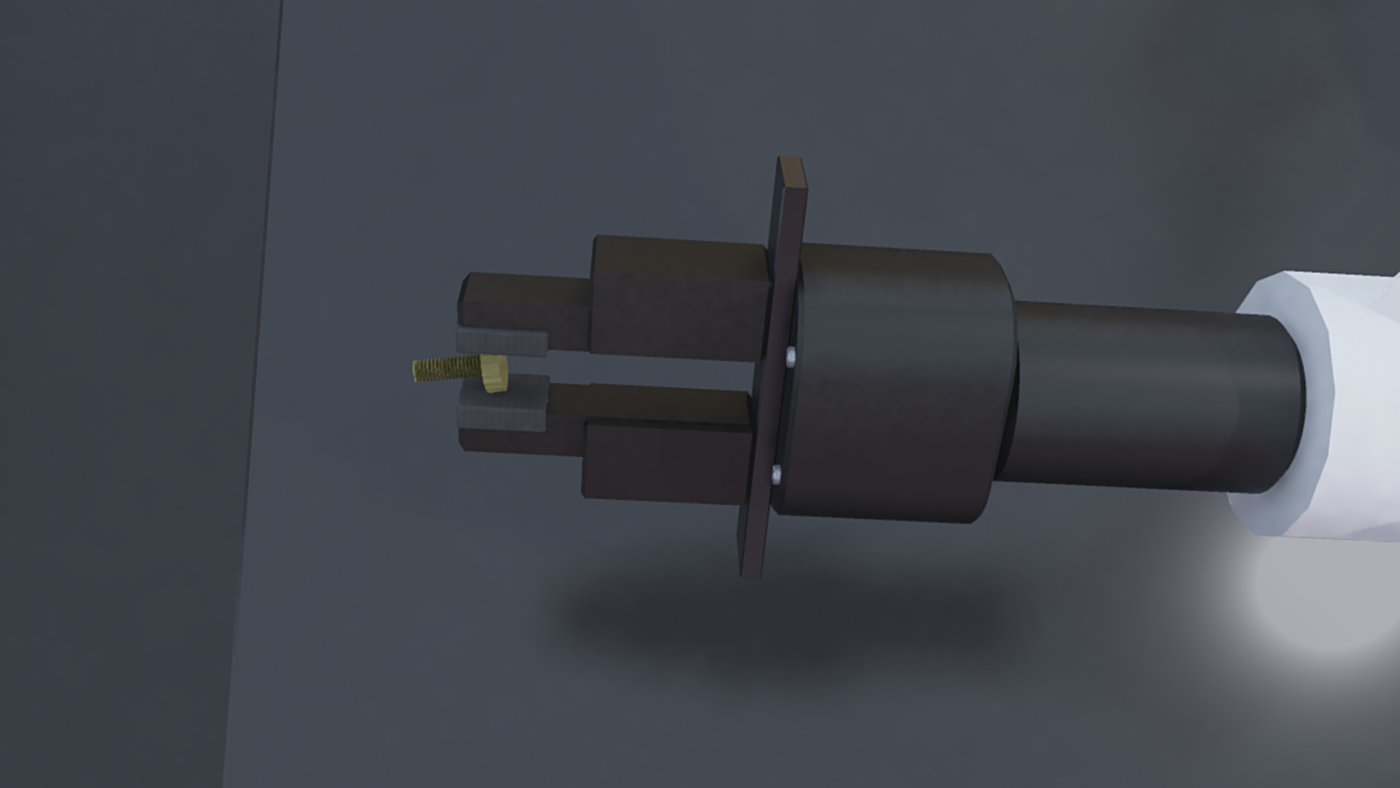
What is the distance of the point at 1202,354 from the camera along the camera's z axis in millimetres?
363

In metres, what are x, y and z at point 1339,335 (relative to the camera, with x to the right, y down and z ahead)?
(0.155, -0.014, 0.355)

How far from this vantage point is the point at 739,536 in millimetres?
404

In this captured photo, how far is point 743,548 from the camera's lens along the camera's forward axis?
1.289ft

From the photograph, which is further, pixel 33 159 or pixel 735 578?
pixel 33 159

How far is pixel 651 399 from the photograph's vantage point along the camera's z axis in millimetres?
382

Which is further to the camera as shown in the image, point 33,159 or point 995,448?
point 33,159

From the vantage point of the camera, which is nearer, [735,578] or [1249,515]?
[1249,515]

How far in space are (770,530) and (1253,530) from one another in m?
0.190

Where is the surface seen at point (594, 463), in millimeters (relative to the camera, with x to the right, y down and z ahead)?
(-27, 18, 377)

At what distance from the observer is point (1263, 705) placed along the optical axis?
51.8cm

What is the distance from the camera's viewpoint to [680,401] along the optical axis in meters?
0.382

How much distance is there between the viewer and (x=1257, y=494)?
1.279 ft

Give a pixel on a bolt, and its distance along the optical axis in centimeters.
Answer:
(465, 368), 37.1 centimeters

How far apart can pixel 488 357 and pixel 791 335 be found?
0.249ft

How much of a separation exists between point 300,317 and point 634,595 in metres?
0.168

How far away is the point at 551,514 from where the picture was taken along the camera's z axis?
53.7cm

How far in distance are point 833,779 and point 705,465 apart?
17.9cm
